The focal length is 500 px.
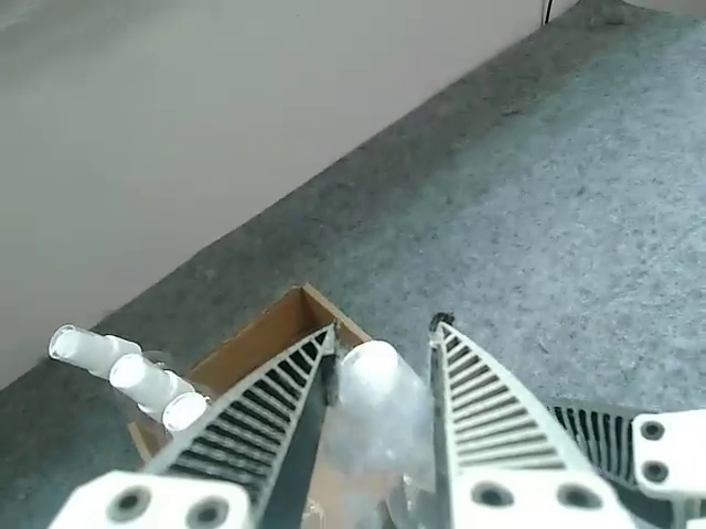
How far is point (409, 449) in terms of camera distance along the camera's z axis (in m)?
0.125

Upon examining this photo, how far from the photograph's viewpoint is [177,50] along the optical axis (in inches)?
15.18

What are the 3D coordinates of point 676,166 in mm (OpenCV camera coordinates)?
(265, -79, 409)

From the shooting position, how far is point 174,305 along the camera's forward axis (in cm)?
45.0

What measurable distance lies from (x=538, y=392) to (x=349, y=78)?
1.120 feet

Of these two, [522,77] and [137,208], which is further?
[522,77]

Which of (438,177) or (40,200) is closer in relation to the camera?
(40,200)

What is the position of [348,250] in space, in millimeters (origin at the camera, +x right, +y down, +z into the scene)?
(-4, -12, 441)

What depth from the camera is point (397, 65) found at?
0.522 meters

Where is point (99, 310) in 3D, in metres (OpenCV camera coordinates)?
(-0.230, 0.042, 0.457)

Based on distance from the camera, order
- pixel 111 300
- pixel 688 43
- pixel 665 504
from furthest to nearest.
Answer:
pixel 688 43
pixel 111 300
pixel 665 504

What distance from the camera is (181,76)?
0.397 metres

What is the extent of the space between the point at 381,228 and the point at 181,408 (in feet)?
0.929

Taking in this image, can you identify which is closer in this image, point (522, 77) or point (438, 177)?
point (438, 177)

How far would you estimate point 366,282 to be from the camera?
0.412m

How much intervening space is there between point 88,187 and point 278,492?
1.250 feet

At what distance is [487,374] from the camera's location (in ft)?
0.343

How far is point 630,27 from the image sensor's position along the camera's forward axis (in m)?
0.563

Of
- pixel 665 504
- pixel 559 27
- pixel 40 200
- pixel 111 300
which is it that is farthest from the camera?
pixel 559 27

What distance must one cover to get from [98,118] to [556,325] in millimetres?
365

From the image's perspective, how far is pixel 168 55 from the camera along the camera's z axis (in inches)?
15.12
